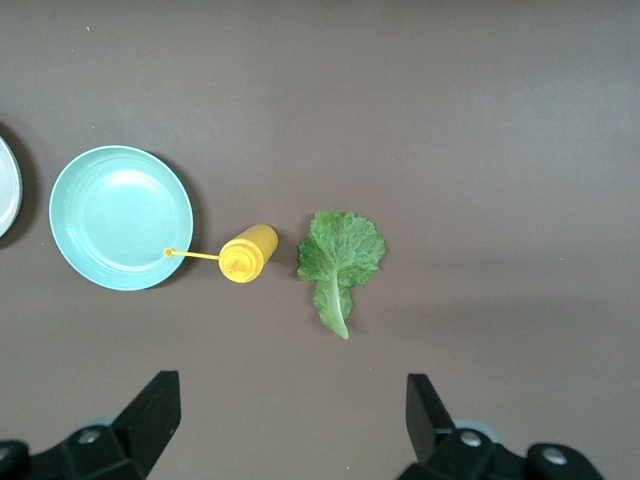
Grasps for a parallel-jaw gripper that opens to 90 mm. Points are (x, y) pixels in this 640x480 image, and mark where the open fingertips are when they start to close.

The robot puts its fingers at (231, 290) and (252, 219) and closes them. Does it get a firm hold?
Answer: Yes

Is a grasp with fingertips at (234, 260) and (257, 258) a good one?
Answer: No

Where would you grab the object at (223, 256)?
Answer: [[224, 234], [266, 279]]

